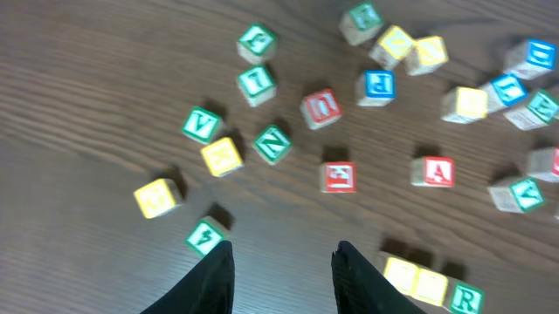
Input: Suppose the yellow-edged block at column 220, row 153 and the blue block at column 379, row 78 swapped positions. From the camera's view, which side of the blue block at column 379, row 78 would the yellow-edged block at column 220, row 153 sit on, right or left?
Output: right
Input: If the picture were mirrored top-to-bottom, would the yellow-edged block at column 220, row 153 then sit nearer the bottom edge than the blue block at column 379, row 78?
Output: no
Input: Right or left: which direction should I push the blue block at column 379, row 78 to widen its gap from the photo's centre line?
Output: right
